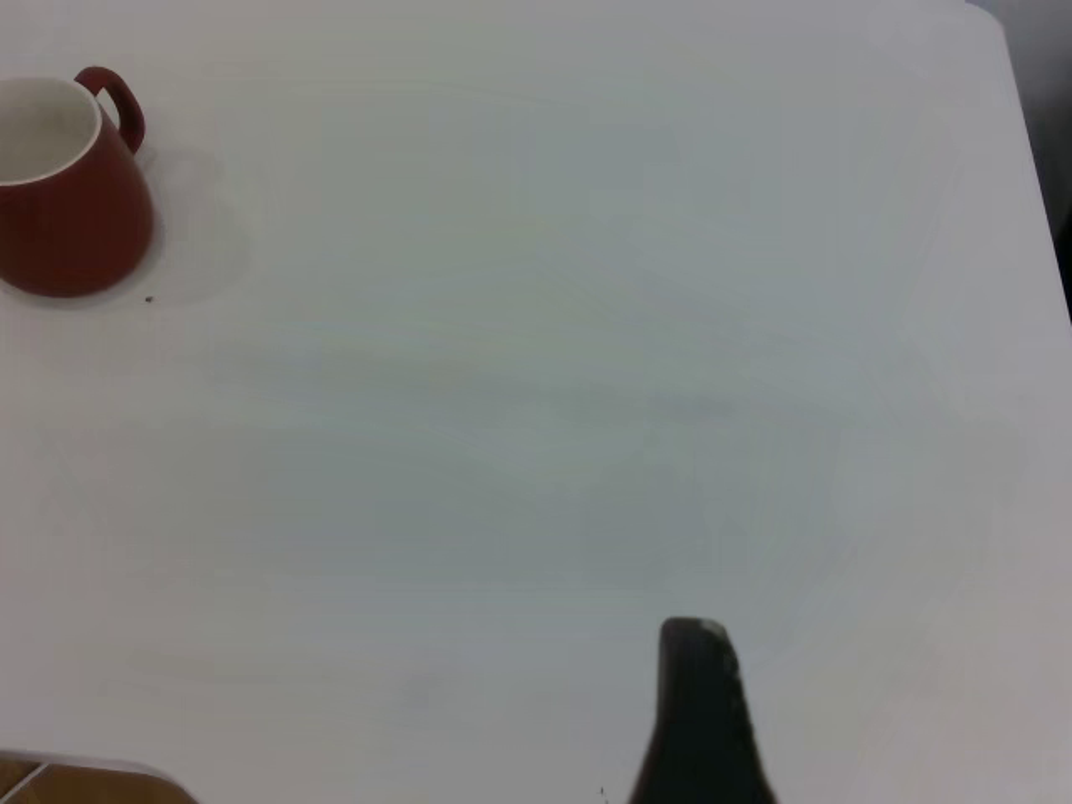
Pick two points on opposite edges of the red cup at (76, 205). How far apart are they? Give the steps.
Real span ≈ 11.2 cm
Opposite edges: (76, 77), (76, 295)
Apparent span = 295 − 77 = 218 px
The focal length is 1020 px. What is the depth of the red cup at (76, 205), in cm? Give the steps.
Depth = focal length × real span / apparent span = 1020 × 11.2 / 218 = 52.4 cm
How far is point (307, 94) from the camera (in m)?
0.647
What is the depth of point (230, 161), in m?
0.616
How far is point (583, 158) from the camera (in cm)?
62.7
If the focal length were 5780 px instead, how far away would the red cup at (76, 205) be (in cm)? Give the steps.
Depth = focal length × real span / apparent span = 5780 × 11.2 / 218 = 297.0 cm
